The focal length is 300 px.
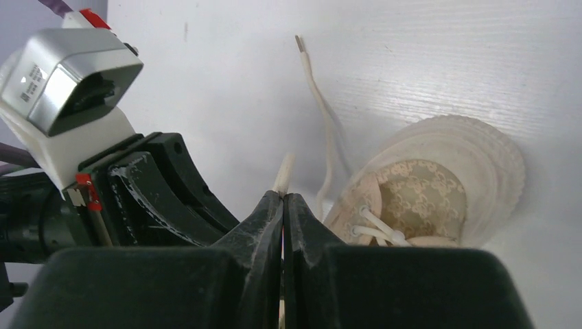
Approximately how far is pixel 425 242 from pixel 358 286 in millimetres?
179

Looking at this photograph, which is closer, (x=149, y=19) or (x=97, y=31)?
(x=97, y=31)

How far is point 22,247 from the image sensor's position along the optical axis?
0.17 m

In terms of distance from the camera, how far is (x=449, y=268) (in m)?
0.03

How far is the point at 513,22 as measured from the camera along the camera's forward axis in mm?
197

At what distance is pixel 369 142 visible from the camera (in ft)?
0.85

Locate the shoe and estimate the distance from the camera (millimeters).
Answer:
(425, 186), 198 millimeters

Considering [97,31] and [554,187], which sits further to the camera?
[554,187]

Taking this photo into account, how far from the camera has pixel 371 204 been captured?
0.694 feet

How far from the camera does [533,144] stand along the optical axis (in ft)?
0.63

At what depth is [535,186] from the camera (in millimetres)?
193

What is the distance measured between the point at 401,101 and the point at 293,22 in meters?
0.14

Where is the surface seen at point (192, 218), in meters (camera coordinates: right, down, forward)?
(-0.054, 0.031, 0.165)

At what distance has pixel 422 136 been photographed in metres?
0.19

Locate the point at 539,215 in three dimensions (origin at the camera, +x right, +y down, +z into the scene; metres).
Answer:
(0.165, 0.034, 0.192)

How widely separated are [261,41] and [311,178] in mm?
165

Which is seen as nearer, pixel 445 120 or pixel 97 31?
pixel 97 31

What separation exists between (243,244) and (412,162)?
14.6cm
